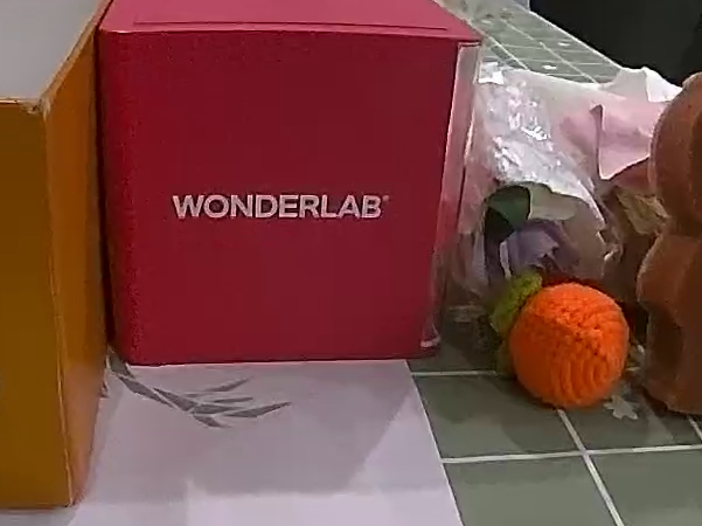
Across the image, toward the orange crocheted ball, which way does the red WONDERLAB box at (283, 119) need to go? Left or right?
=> right
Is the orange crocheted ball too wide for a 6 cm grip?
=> no
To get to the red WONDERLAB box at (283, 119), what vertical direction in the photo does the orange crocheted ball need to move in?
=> up
